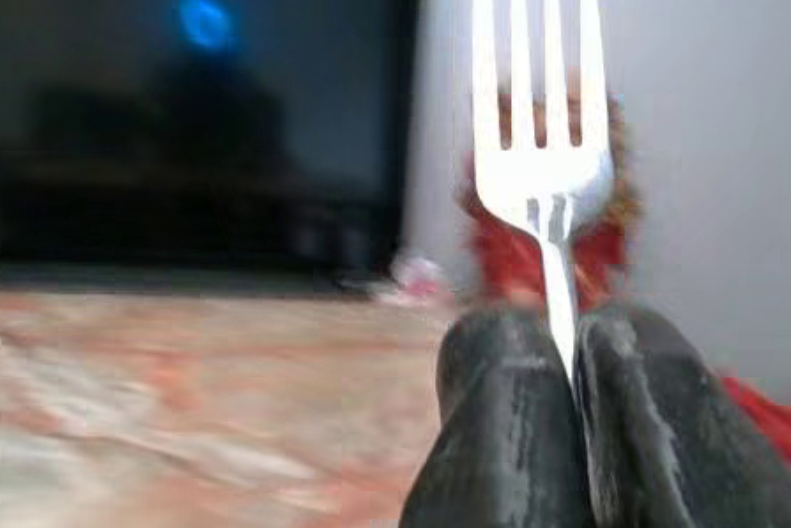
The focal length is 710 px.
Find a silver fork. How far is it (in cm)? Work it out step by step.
Pixel: (547, 190)
Opposite edges: (477, 167), (609, 158)
Size in pixels = sqrt((609 - 477)**2 + (167 - 158)**2) = 132 px
Physical size ~ 2.2 cm
Depth = focal length * physical size / size in pixels = 710 * 2.2 / 132 = 11.8 cm
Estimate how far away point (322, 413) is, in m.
0.540
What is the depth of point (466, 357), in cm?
8.8
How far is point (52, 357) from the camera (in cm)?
60.9
